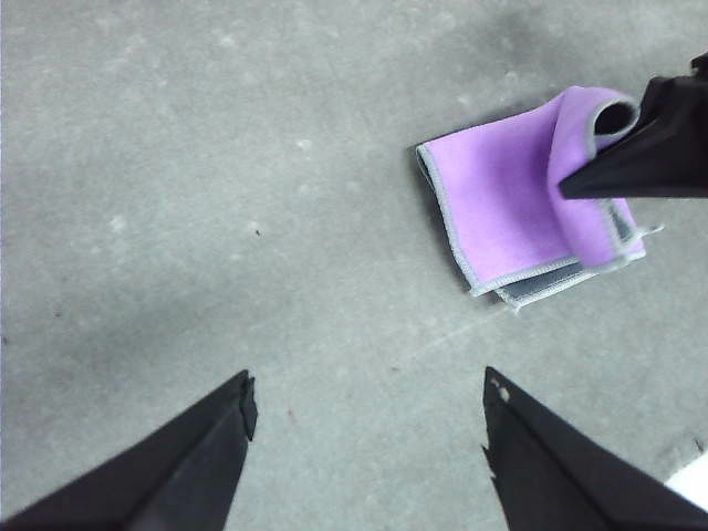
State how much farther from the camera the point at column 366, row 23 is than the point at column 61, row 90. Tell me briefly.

About 2.5 in.

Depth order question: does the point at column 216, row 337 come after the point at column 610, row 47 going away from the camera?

Nope

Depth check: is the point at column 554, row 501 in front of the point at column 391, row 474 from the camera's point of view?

Yep

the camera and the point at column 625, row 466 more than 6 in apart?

Nope

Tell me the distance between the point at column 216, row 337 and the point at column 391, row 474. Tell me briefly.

5.2 in or so.

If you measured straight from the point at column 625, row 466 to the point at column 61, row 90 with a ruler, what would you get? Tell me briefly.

About 14.2 in, straight-line.

